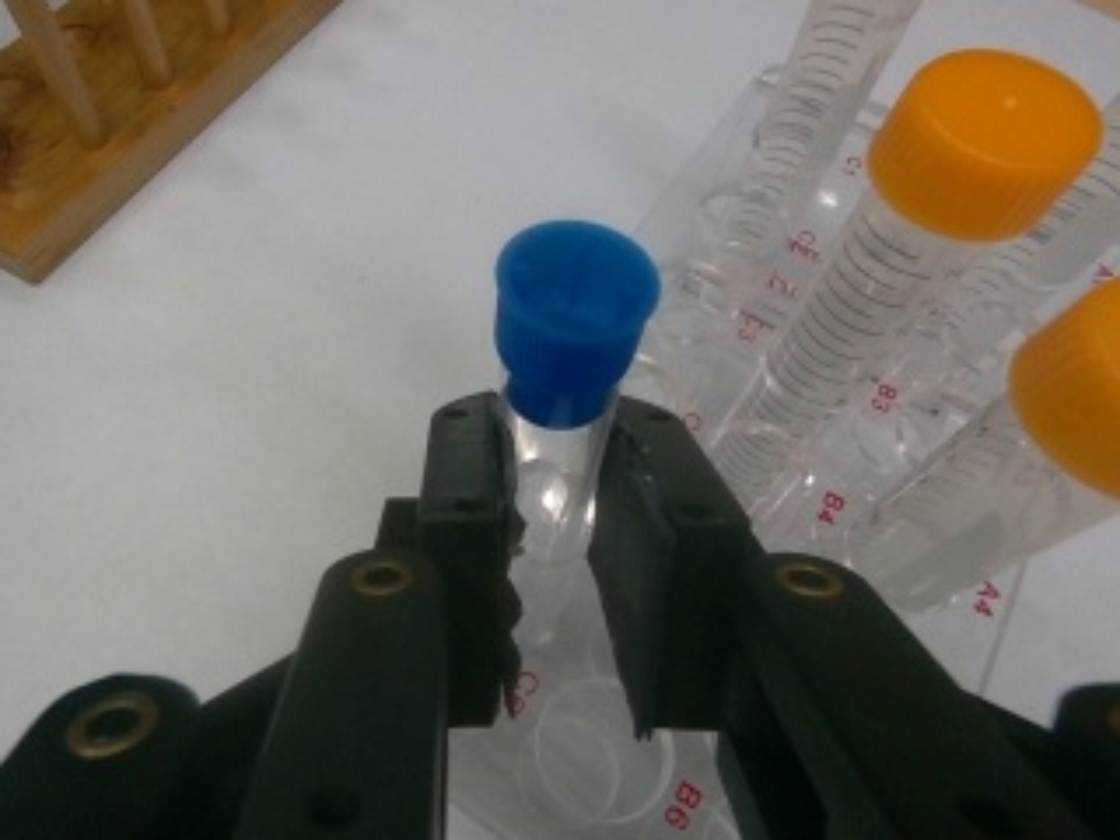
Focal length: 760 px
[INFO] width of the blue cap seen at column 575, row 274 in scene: 0.5 inches
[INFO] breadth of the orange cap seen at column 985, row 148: 0.8 inches
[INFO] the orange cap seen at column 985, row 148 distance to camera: 3.2 inches
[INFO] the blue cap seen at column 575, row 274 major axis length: 0.7 inches
